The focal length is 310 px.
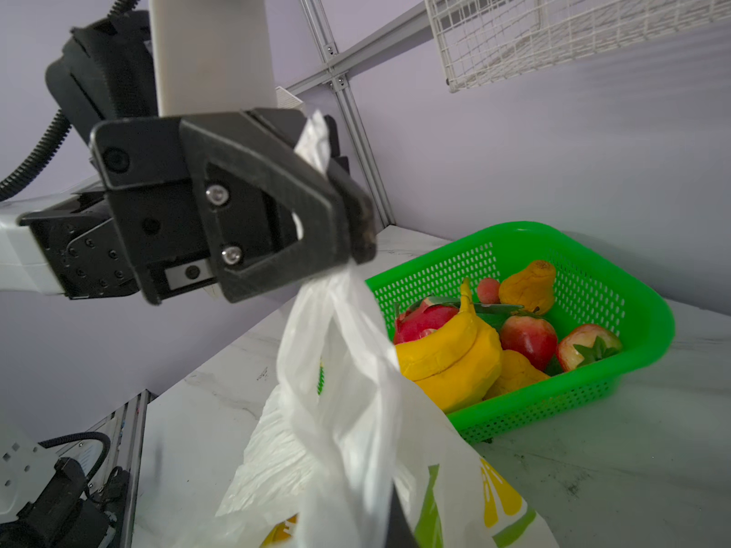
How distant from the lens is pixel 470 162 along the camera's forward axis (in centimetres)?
55.5

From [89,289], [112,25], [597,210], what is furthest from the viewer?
[597,210]

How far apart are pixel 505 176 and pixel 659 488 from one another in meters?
0.398

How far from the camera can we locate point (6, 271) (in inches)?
7.72

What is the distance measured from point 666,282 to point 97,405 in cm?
103.2

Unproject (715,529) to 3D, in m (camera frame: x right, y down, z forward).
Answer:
(0.260, 0.178, 0.246)

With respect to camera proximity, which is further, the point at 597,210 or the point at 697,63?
the point at 597,210

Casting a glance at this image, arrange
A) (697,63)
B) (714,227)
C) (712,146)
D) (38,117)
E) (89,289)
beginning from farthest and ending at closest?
1. (38,117)
2. (714,227)
3. (712,146)
4. (697,63)
5. (89,289)

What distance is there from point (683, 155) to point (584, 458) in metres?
0.306

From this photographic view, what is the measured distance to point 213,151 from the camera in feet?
0.306

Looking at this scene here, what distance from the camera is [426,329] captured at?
37.4 centimetres

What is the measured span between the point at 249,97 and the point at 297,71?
0.660 m

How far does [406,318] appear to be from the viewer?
41.5 centimetres

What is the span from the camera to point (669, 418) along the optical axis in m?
0.306

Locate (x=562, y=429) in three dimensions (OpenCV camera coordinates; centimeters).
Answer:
(20.2, 15.0, 33.0)

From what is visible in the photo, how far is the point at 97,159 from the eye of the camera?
0.316 ft

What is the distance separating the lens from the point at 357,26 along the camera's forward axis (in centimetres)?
58.7

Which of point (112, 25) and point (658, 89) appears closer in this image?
point (112, 25)

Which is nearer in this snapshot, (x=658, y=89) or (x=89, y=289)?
(x=89, y=289)

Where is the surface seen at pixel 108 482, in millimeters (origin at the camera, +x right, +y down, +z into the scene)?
(-412, 314, 484)

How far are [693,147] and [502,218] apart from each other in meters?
0.258

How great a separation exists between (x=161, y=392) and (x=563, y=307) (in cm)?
83.2

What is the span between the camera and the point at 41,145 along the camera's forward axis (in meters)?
0.152
